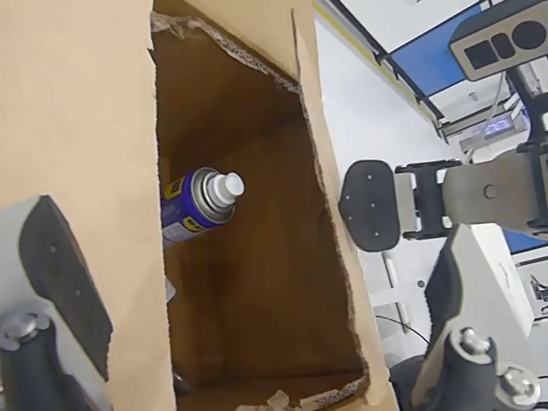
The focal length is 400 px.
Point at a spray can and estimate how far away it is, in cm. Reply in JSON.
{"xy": [198, 203], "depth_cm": 28.2}
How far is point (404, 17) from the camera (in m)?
3.538
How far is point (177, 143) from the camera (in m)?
0.379
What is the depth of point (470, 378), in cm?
7.5
